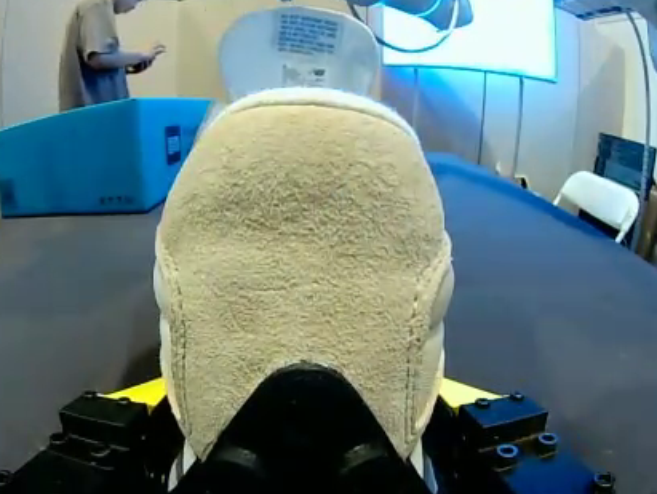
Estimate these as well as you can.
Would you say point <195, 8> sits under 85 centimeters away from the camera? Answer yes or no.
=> no
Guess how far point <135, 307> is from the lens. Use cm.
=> 19.1
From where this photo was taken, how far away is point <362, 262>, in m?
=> 0.077
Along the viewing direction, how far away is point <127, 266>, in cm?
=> 24.2
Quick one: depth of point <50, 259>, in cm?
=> 24.1
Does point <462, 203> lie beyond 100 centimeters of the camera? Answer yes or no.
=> no
